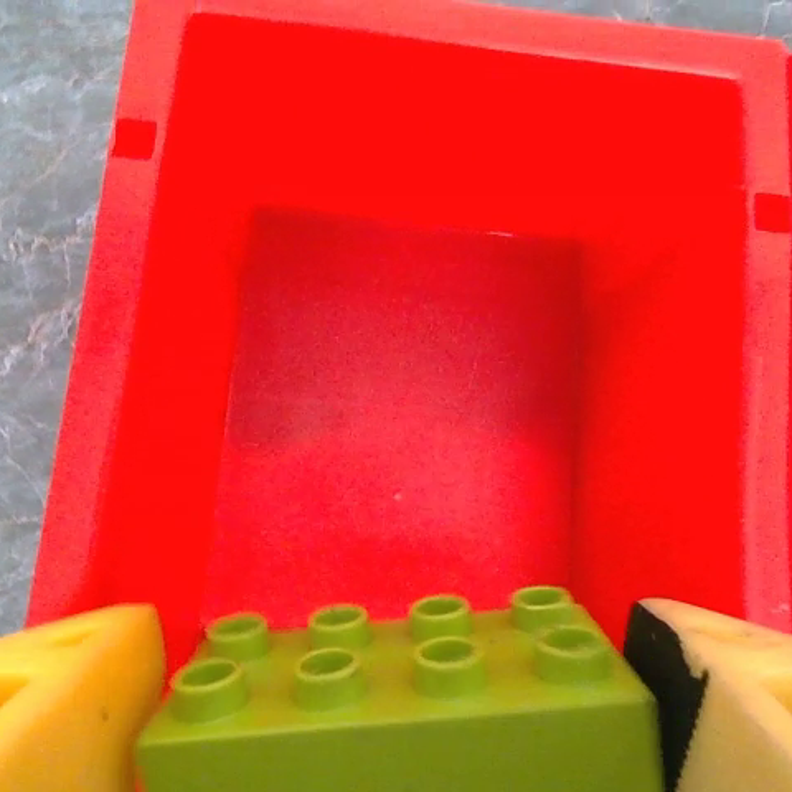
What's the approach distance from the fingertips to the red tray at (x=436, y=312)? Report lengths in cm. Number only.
10.9
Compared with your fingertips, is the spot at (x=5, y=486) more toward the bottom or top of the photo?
top
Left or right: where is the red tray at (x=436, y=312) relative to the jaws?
right
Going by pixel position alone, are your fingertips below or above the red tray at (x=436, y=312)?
below
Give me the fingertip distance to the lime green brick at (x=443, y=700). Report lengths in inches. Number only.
0.7
